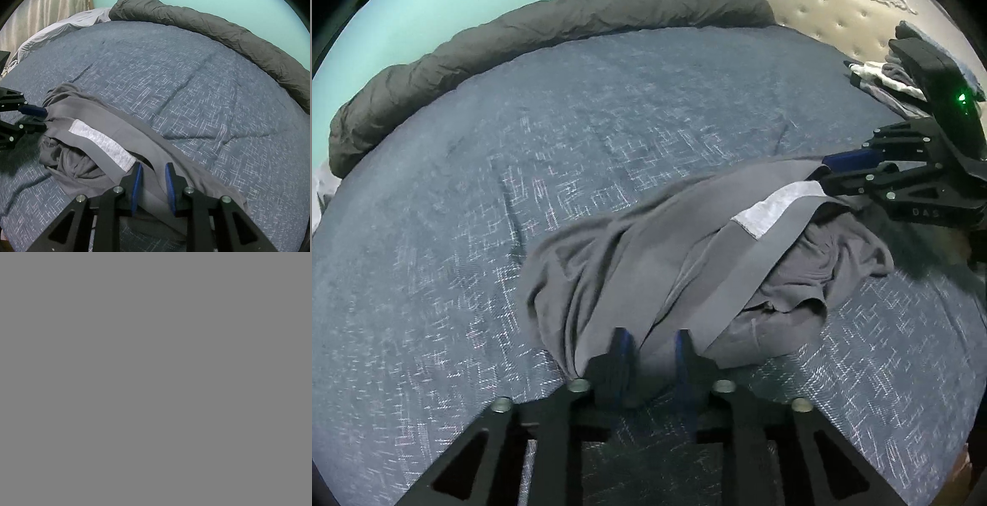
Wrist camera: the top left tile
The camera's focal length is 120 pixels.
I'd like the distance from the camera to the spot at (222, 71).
31.2 cm
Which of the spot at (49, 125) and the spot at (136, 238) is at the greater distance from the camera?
the spot at (49, 125)
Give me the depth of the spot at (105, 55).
28.2 cm
